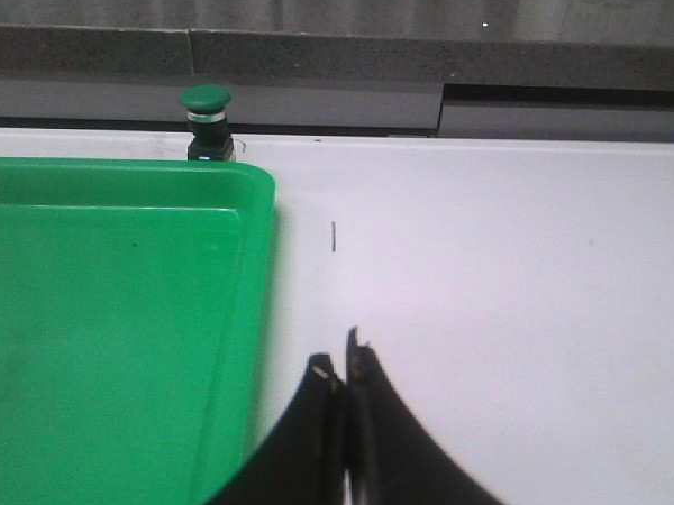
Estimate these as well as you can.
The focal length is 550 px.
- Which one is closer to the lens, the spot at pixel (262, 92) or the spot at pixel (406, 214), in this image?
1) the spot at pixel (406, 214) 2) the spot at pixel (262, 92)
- 1
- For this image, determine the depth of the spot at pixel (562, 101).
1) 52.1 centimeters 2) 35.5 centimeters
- 1
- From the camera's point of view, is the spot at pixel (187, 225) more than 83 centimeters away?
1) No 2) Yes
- 1
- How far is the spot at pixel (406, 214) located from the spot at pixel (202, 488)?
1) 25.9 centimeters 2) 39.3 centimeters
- 1
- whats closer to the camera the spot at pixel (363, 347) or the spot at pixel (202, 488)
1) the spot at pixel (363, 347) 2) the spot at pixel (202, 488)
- 2
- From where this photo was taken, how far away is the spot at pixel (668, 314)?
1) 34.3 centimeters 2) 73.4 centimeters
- 1
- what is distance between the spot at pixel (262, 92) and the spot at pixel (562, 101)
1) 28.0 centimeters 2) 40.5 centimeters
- 1
